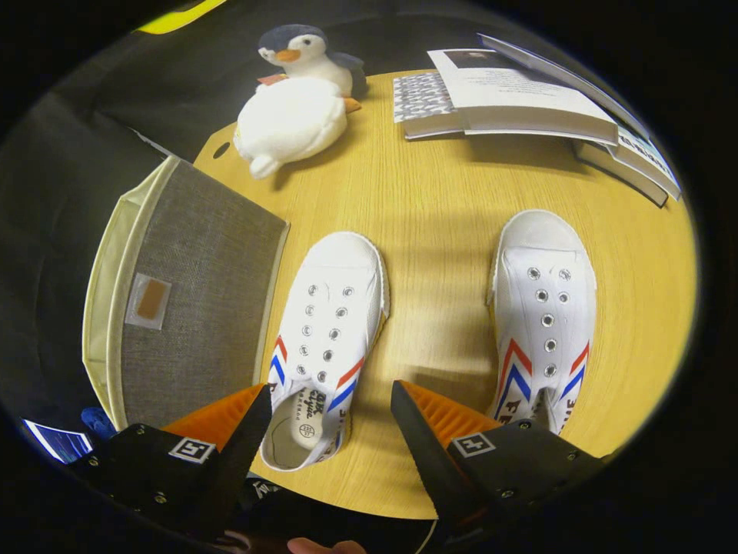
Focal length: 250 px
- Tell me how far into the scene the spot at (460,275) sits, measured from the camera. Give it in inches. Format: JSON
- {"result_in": 7.8}
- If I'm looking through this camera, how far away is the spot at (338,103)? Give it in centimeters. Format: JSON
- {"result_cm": 21.1}
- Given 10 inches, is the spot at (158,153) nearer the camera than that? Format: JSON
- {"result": false}
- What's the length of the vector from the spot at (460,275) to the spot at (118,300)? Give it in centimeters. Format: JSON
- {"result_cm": 25.5}
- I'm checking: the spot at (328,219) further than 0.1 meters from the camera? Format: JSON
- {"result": true}
